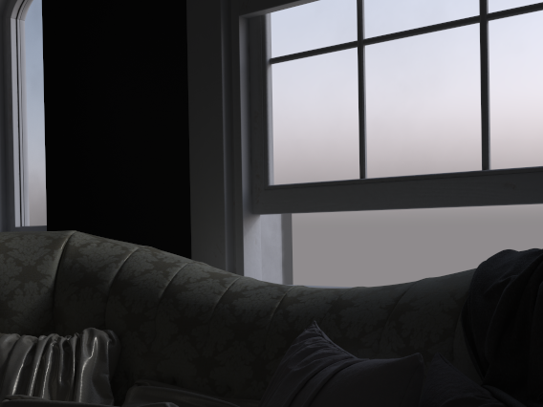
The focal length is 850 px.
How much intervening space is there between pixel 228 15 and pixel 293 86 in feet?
1.24

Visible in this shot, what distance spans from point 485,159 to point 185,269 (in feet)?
3.14

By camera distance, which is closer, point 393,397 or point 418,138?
point 393,397

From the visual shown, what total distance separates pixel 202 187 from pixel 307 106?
1.65ft

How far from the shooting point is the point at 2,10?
482cm

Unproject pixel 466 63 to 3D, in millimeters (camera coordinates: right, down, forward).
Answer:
(579, -417, 2624)

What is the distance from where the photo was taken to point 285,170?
3.06 metres

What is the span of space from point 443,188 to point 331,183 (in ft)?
1.37

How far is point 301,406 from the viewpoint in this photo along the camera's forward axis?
1.72 m

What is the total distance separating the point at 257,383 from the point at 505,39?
1226mm

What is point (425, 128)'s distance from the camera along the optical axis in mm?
2704

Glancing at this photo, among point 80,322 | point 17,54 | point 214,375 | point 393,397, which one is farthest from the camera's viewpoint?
point 17,54

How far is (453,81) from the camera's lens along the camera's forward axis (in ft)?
8.69

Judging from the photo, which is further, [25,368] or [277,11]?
[277,11]

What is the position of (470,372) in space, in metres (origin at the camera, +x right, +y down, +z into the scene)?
(0.42, 0.36, 1.81)

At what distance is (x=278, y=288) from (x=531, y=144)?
82 cm

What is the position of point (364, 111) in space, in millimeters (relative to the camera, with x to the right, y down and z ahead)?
(304, -302, 2845)

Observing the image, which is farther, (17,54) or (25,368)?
(17,54)

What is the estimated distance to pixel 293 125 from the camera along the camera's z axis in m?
3.04

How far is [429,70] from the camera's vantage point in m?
2.70

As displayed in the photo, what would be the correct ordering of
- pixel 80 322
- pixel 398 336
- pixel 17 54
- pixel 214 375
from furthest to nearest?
pixel 17 54 > pixel 80 322 > pixel 214 375 > pixel 398 336

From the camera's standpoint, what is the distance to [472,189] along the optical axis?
257 cm

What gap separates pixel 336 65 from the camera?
9.60 ft
